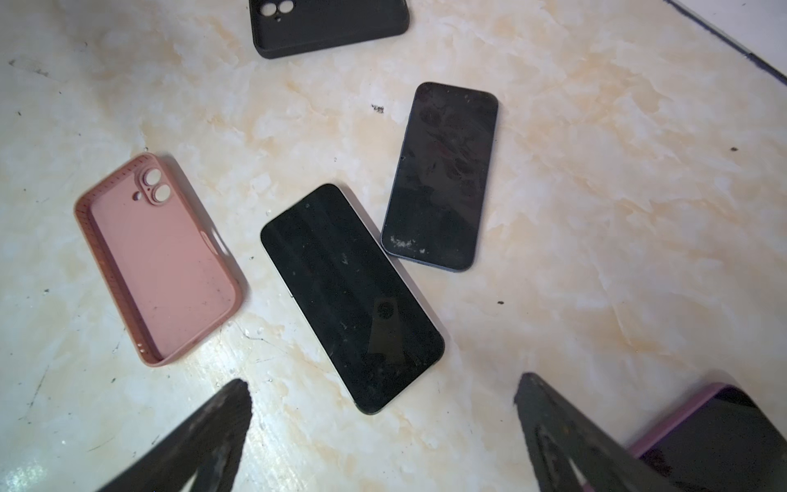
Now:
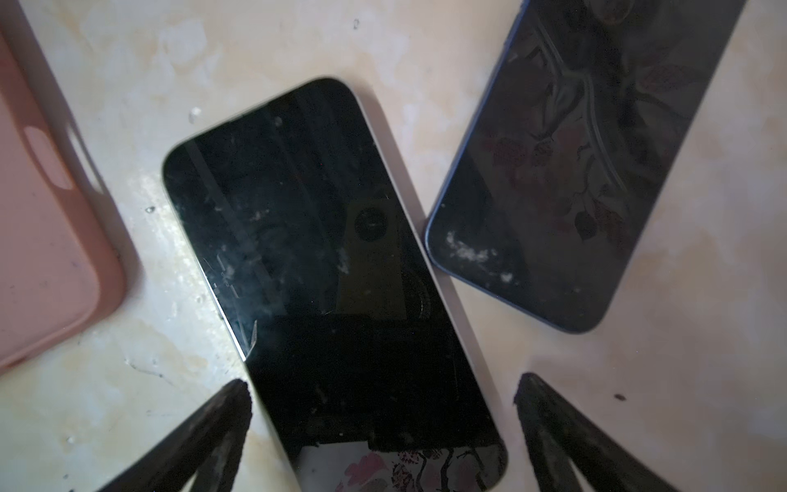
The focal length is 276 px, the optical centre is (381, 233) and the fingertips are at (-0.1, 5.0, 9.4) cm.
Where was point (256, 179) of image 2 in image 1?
[301, 231]
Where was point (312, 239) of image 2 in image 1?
[329, 252]
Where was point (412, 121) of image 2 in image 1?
[367, 193]
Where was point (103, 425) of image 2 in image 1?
[235, 372]
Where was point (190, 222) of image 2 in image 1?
[273, 256]
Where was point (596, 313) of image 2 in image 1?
[469, 258]
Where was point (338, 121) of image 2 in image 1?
[333, 200]
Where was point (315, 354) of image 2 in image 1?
[337, 305]
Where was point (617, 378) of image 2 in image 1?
[496, 292]
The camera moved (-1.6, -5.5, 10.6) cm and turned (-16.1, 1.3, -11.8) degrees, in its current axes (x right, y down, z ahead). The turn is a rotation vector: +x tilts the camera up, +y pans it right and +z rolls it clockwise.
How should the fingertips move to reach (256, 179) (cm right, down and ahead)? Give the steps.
In image 1: (301, 231)
Lens distortion: small
Without the rotation = (301, 231) rotated by (16.1, -1.3, 11.8) degrees = (300, 133)
Disparity in y = 133 - 179 = -46 px
Pixels from centre = 133 - 233 = -100 px
Depth = (focal length · move down - pixels from centre · move ahead) / disparity = (276 · (-5.5) - (-100) · 10.6) / (-46) = (-1518 - (-1060)) / (-46) = -458 / (-46) = 10.0 cm
Right of the camera ≈ -4.5 cm
Down from the camera ≈ -1.8 cm
From the fingertips = (right, down, depth) - fingertips = (-4.5, -1.8, 10.0) - (-0.1, 5.0, 9.4) = (-4.4, -6.8, 0.6) cm
If I closed now, would that point be between the fingertips? no
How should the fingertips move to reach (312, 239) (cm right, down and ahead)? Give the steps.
In image 1: (329, 252)
Lens distortion: small
Without the rotation = (329, 252) rotated by (16.1, -1.3, 11.8) degrees = (326, 162)
Disparity in y = 162 - 239 = -77 px
Pixels from centre = 162 - 233 = -71 px
Depth = (focal length · move down - pixels from centre · move ahead) / disparity = (276 · (-5.5) - (-71) · 10.6) / (-77) = (-1518 - (-752.6)) / (-77) = -765.4 / (-77) = 9.9 cm
Right of the camera = (x - centre x) · depth / focal length = (312 - 381) · 9.9 / 276 = -2.5 cm
Down from the camera = (y - centre y) · depth / focal length = (239 - 233) · 9.9 / 276 = 0.2 cm
From the fingertips = (right, down, depth) - fingertips = (-2.5, 0.2, 9.9) - (-0.1, 5.0, 9.4) = (-2.4, -4.8, 0.5) cm
If I closed now, would that point be between the fingertips? no
